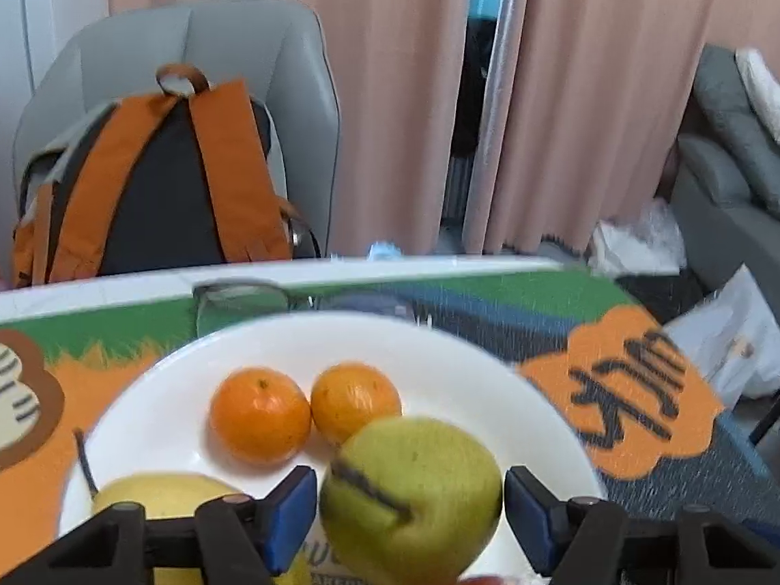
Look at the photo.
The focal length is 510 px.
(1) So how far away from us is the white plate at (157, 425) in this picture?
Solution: 7.6 inches
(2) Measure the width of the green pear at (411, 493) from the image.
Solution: 1.8 inches
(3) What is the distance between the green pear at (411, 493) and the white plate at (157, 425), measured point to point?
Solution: 5.0 inches
